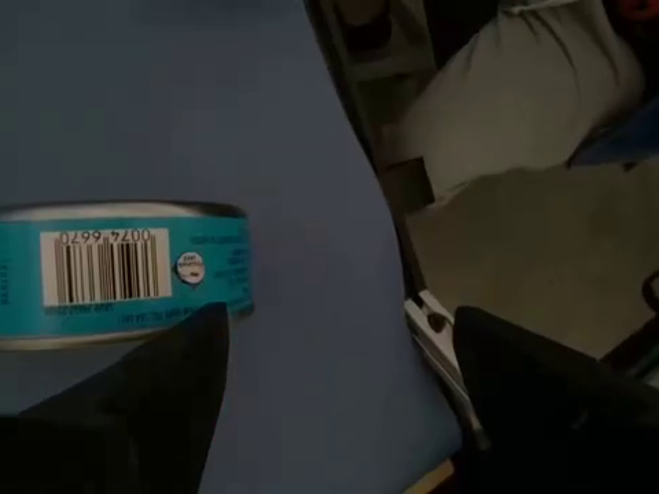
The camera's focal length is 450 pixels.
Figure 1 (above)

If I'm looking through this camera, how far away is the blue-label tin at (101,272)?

Around 0.107 m

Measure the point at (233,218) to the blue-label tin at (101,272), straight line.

Around 0.040 m

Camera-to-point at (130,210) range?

Around 0.111 m

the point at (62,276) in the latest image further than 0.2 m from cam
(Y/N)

N

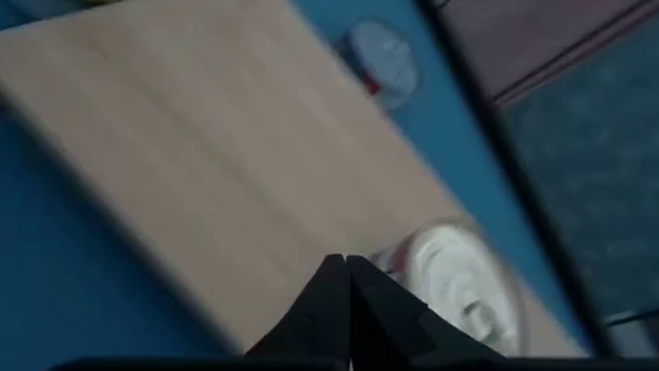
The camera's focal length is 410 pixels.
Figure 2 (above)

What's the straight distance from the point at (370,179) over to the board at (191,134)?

Around 0.117 m

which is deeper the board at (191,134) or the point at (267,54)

The point at (267,54)

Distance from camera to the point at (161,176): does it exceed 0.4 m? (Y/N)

N

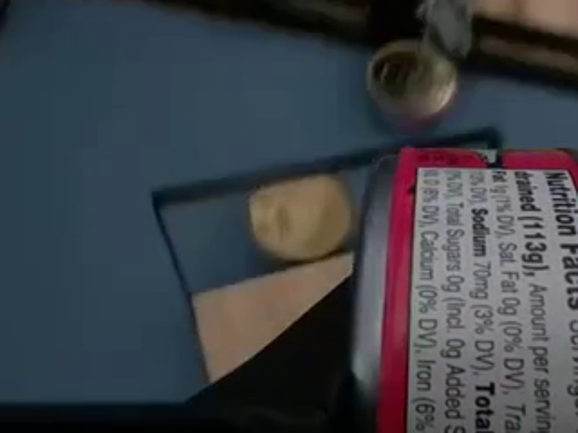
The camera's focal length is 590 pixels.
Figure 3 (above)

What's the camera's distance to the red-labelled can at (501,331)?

Around 0.066 m

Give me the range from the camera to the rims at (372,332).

Around 0.071 m

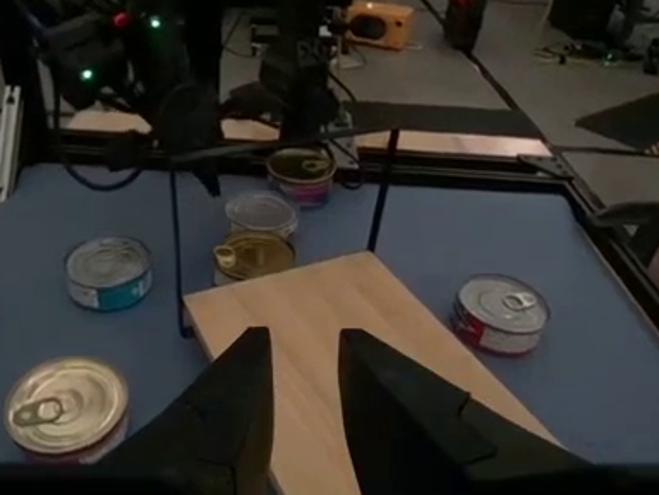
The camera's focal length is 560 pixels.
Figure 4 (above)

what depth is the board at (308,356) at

Around 0.439 m

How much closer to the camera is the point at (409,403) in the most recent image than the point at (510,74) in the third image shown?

0.512 m

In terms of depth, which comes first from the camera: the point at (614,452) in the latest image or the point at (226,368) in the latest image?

The point at (226,368) in the latest image

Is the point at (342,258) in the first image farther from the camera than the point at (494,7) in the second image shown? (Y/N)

N

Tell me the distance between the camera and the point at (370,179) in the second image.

Around 0.265 m

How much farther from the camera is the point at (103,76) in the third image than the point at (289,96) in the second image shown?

0.317 m

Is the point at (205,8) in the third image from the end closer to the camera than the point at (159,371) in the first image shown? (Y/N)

N

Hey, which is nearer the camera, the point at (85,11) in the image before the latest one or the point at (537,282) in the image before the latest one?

The point at (537,282) in the image before the latest one

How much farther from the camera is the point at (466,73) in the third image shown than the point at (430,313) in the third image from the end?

0.517 m

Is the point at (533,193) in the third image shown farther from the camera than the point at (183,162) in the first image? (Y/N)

N

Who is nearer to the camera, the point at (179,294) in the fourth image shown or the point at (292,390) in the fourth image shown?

The point at (292,390) in the fourth image shown

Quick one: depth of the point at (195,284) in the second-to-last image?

Around 0.477 m

